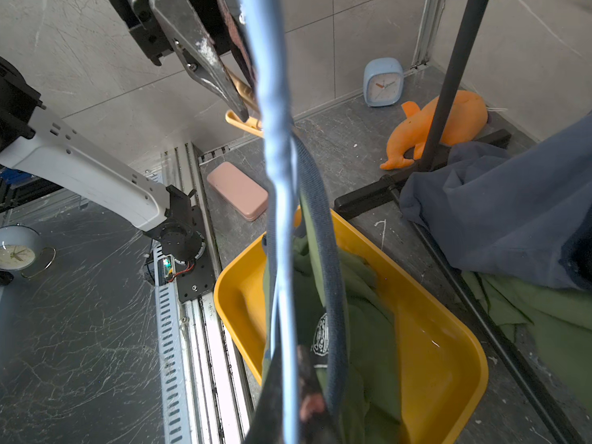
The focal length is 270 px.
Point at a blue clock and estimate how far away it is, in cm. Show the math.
Position in the image: (383, 72)
Opposite edges: (363, 82), (403, 82)
Apparent size = 403 − 363 = 40 px
Real size ≈ 9.6 cm
Depth = focal length × real size / apparent size = 270 × 9.6 / 40 = 64.8 cm
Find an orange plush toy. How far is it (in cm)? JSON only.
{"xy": [467, 121], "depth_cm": 53.5}
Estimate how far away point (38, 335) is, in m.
0.52
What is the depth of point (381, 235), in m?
0.52
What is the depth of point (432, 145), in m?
0.49
